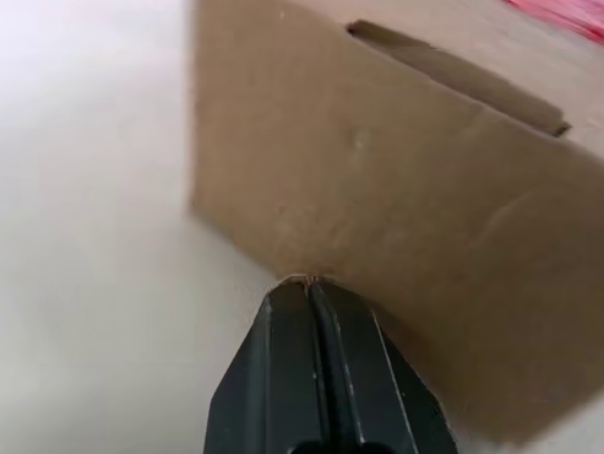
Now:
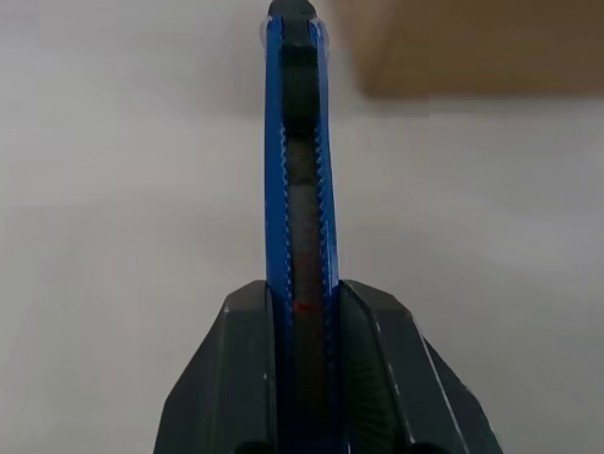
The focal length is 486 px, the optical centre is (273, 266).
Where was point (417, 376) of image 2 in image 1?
on the gripper
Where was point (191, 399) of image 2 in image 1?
on the gripper
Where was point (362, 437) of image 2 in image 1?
on the gripper
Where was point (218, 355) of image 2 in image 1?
on the gripper
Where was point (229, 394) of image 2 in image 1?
on the gripper
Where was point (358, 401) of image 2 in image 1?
on the gripper
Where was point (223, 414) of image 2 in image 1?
on the gripper
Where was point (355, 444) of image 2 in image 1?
on the gripper
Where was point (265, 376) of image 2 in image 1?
on the gripper
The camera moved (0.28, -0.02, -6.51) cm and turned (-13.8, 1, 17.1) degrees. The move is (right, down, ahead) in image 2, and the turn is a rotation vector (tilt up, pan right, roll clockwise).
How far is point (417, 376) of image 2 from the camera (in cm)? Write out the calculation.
Same point in image 1: it moves with the camera, so can't triangulate
Depth by eye ~ 6.4 cm
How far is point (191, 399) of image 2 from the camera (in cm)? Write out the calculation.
Same point in image 1: it moves with the camera, so can't triangulate
Depth by eye ~ 6.5 cm
